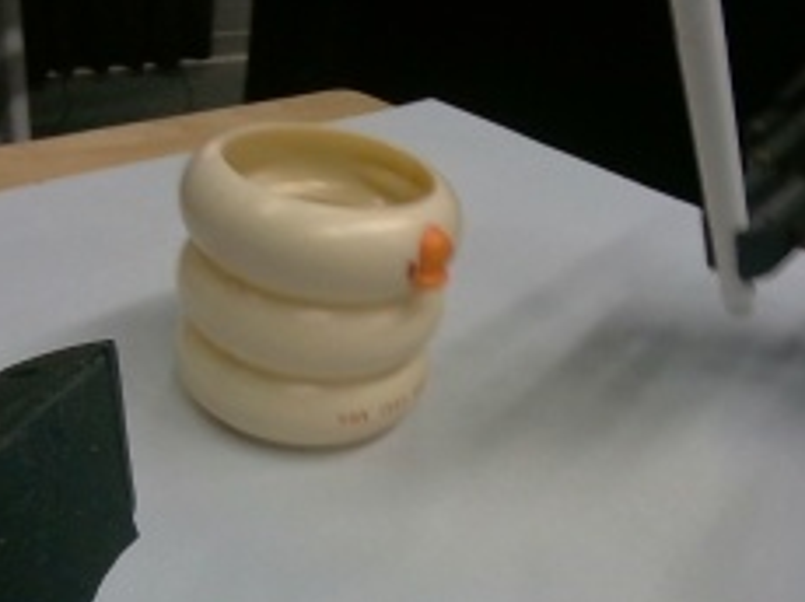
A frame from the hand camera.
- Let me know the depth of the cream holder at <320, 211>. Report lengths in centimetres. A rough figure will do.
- The camera is separated from the cream holder at <320, 211> by 25 centimetres.
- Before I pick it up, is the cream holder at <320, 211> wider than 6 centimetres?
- yes
